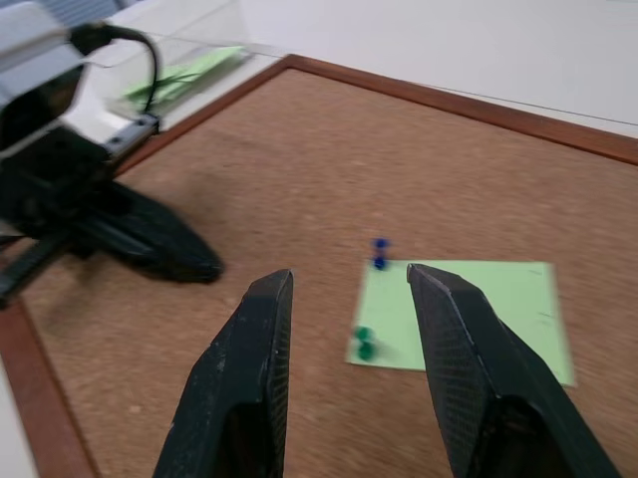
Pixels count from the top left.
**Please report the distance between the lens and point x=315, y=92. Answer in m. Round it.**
0.30 m

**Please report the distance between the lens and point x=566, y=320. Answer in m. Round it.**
0.15 m

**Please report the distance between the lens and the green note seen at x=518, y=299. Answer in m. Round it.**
0.16 m

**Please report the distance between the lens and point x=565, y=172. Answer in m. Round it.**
0.20 m

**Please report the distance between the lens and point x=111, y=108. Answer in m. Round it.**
0.39 m

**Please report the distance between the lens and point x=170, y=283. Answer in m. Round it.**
0.20 m

